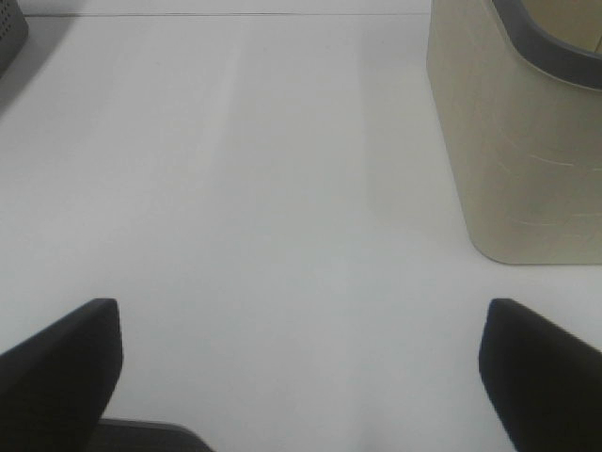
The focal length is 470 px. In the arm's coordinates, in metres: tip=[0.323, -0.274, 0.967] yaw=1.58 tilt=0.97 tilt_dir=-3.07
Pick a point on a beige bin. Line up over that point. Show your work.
Beige bin: pixel (513, 151)
Where the gripper would land: below the image
Gap right in the image ≈ 0.135 m
Gap up in the image ≈ 0.168 m
Image right, in the arm's axes = (cos(yaw), sin(yaw)) = (cos(1.58), sin(1.58)) = (-0.009, 1.000)
Image up, in the arm's axes = (-sin(yaw), cos(yaw)) = (-1.000, -0.009)
Move = gap right × image right + gap up × image up = 0.135 × (-0.009, 1.000) + 0.168 × (-1.000, -0.009) = (-0.169, 0.133) m
New position = tip + move = (0.323, -0.274) + (-0.169, 0.133) = (0.154, -0.141) m
Distance to move = √((-0.169)² + 0.133²) = 0.215 m
Lined up before moving (within 0.02 m)? 0.215 ≥ 0.02, so no
